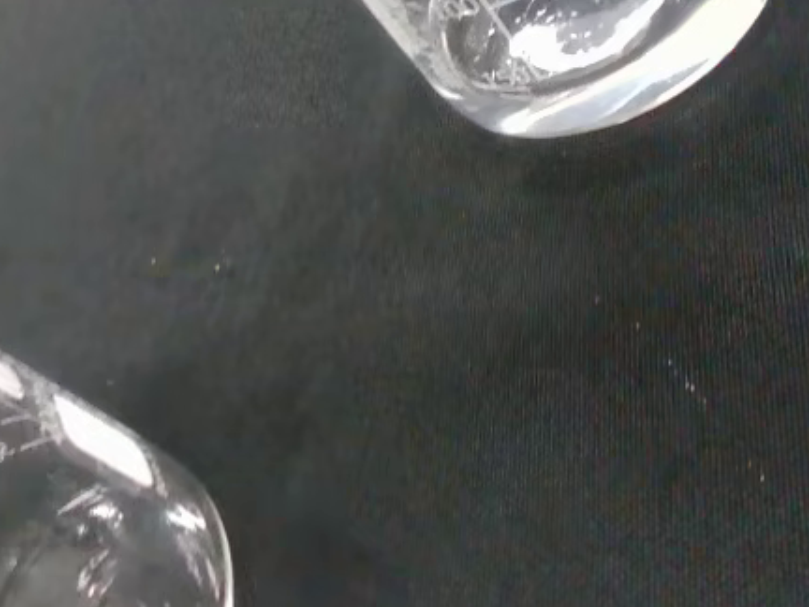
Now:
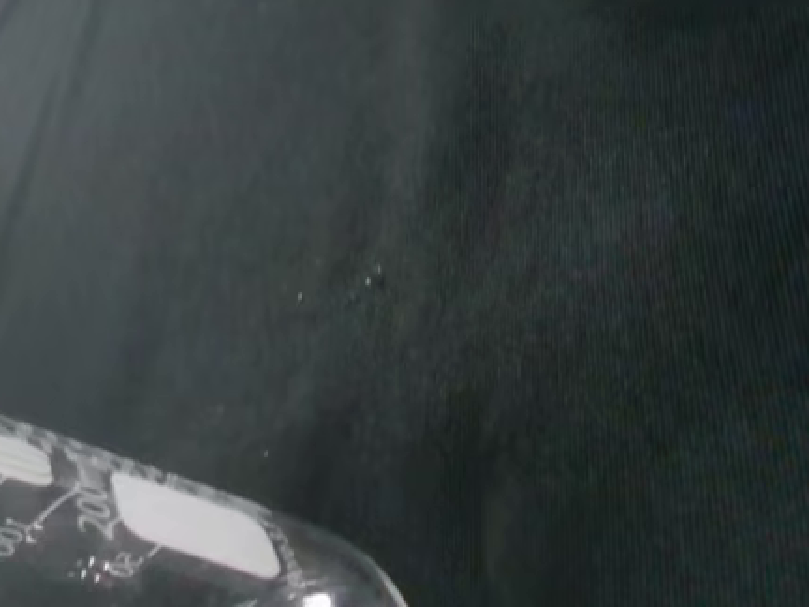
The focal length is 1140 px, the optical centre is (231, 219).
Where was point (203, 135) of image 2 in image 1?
[70, 87]
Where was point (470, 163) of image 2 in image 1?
[319, 203]
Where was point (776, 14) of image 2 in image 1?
[555, 176]
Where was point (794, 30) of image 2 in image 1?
[564, 193]
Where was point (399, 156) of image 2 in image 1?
[260, 175]
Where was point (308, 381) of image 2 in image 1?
[153, 333]
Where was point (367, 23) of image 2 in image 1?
[247, 50]
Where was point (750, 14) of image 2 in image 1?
[539, 169]
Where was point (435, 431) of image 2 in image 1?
[259, 398]
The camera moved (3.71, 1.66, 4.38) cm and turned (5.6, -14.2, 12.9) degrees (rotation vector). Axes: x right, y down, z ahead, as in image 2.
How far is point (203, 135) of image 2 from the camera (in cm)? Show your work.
Match in image 1: (70, 87)
Lens distortion: small
With the camera's turn undone = (70, 87) rotated by (-5.6, 14.2, -12.9) degrees = (339, 206)
Shift in x = 339 - 203 = 136 px
Pixels from centre = 339 - 231 = 108 px
Depth = (focal length × move right - pixels from centre × move ahead) / shift = (1140 × 3.71 - 108 × 4.38) / 136 = (4229.4 - 473.04) / 136 = 3756.36 / 136 = 27.6 cm
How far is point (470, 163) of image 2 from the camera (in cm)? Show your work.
Match in image 1: (319, 203)
Lens distortion: small
With the camera's turn undone = (319, 203) rotated by (-5.6, 14.2, -12.9) degrees = (620, 263)
Shift in x = 620 - 470 = 150 px
Pixels from centre = 620 - 231 = 389 px
Depth = (focal length × move right - pixels from centre × move ahead) / shift = (1140 × 3.71 - 389 × 4.38) / 150 = (4229.4 - 1703.82) / 150 = 2525.58 / 150 = 16.8 cm
